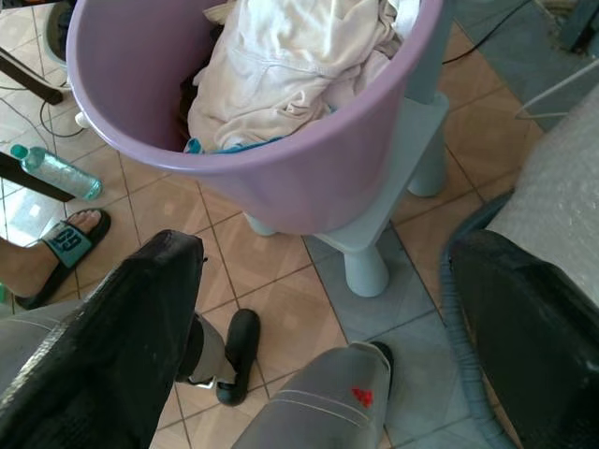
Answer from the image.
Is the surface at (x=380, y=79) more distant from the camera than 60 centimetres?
No.
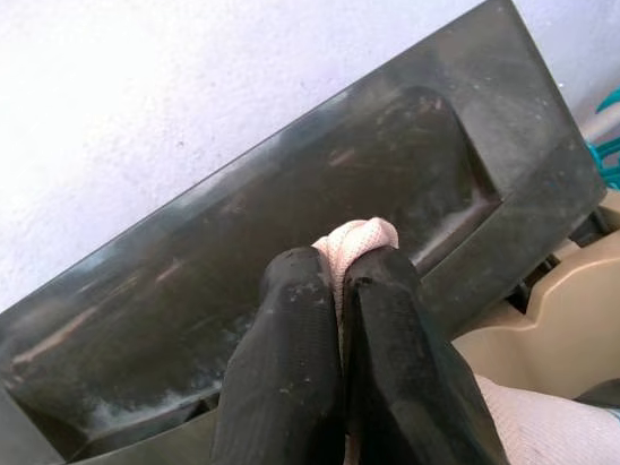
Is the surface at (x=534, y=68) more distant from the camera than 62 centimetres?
No.
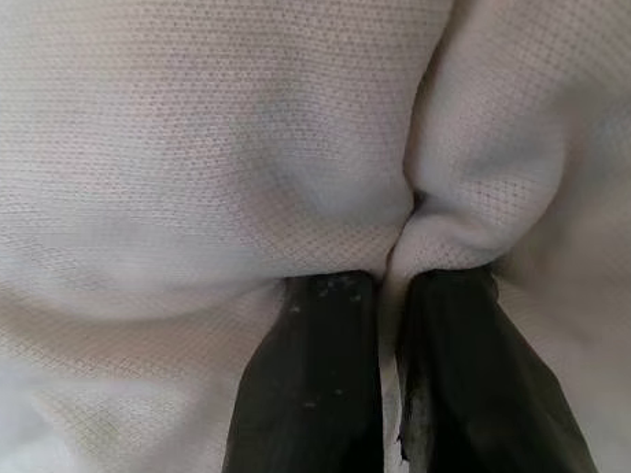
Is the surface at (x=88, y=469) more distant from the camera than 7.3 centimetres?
Yes.
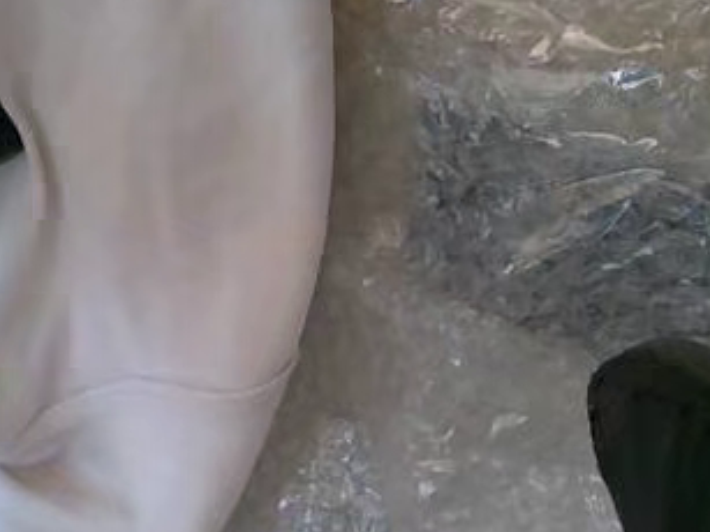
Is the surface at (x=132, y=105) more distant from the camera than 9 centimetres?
Yes.
